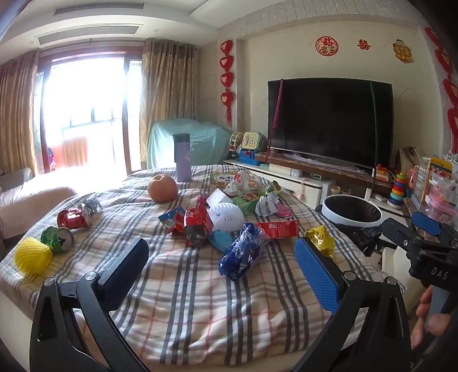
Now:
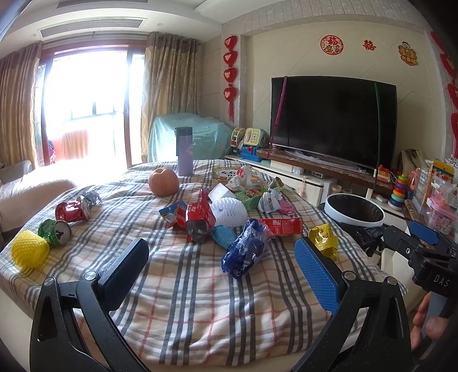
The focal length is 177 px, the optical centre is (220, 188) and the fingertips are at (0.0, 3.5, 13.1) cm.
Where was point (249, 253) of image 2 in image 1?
[246, 256]
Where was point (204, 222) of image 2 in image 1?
[202, 227]
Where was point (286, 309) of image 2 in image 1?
[282, 309]
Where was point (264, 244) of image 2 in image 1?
[261, 247]
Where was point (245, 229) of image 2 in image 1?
[242, 233]
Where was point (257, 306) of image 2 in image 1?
[254, 307]
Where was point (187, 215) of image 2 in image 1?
[185, 221]
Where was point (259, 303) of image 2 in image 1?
[255, 304]
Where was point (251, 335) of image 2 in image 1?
[248, 335]
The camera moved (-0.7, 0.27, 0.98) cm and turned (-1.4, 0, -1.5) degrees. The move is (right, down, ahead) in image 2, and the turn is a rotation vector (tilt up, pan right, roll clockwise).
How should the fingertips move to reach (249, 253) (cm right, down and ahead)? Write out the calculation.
In image 1: (246, 256)
Lens distortion: small
With the camera's turn undone = (246, 256) rotated by (1.4, 0, 1.5) degrees = (244, 252)
Shift in x = 244 - 249 = -5 px, too small to triangulate
Depth: about 23.6 cm
Right of the camera: about 4.2 cm
Down from the camera: about 9.2 cm
Offset = (right, down, depth) - fingertips = (4.2, 9.2, 23.6) - (0.0, 3.5, 13.1) = (4.2, 5.7, 10.5) cm
Between the fingers? no
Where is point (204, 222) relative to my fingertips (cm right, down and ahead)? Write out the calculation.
In image 1: (202, 227)
Lens distortion: small
With the camera's turn undone = (202, 227) rotated by (1.4, 0, 1.5) degrees = (201, 222)
Shift in x = 201 - 204 = -3 px, too small to triangulate
Depth: about 29.9 cm
Right of the camera: about -2.8 cm
Down from the camera: about 5.9 cm
Offset = (right, down, depth) - fingertips = (-2.8, 5.9, 29.9) - (0.0, 3.5, 13.1) = (-2.8, 2.4, 16.8) cm
Between the fingers? no
